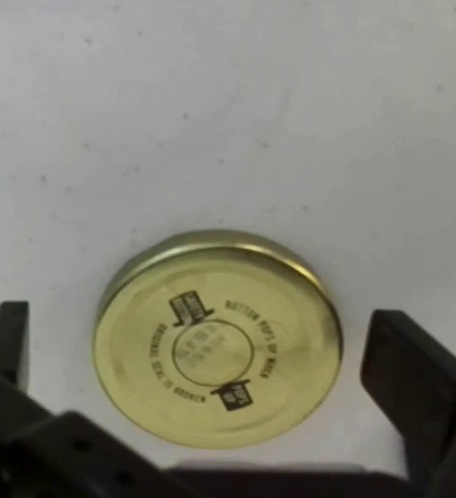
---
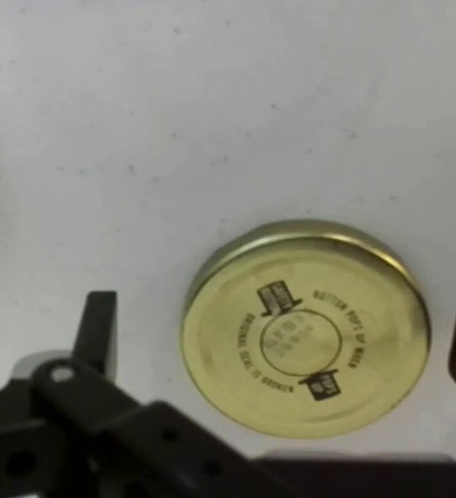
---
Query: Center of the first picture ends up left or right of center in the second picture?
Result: right
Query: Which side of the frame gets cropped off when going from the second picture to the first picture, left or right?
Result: left
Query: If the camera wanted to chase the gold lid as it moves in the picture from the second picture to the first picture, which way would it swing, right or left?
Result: left
